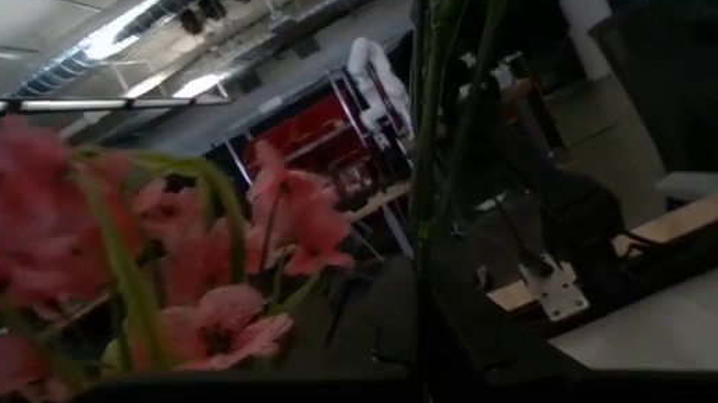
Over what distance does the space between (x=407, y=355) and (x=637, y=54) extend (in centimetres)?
142.8

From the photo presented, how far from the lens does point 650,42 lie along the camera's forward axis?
1196 mm

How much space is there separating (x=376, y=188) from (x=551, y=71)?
2.77 meters

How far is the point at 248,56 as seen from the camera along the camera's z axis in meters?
4.66

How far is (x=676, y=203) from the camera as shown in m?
1.05

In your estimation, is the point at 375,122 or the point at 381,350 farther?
the point at 375,122

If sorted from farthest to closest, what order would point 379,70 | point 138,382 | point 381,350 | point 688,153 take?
1. point 379,70
2. point 688,153
3. point 381,350
4. point 138,382

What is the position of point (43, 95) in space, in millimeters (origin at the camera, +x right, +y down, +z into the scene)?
(-2667, -903, 3960)

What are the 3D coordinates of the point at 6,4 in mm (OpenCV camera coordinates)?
(-2439, -1365, 3257)

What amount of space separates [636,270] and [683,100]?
2.958 feet

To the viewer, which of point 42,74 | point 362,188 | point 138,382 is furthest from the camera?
point 42,74

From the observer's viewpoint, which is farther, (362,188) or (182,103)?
(182,103)

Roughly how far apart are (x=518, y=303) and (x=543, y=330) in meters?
0.09

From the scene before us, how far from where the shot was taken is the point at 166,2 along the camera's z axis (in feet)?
12.35

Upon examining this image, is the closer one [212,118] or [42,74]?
[42,74]

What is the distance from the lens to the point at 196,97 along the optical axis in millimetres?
4735

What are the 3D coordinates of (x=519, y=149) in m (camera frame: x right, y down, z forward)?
(0.217, -0.070, 0.594)

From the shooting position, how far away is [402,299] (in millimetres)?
80

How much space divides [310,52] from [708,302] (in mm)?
4641

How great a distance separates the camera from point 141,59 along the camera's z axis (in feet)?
15.22

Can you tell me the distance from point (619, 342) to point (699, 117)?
101.8cm

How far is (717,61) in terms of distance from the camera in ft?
3.93

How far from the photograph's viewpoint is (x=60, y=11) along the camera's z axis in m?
3.58
